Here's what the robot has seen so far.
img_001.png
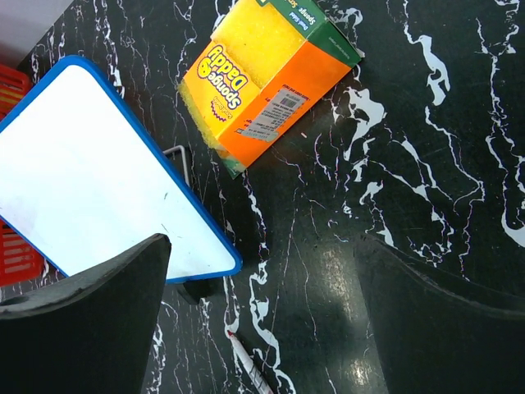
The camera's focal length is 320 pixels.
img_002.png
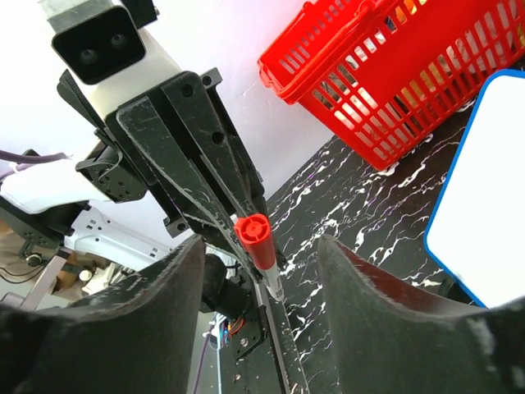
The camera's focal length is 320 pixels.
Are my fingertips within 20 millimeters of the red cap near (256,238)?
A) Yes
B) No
B
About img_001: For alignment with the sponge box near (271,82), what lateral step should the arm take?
6 millimeters to the right
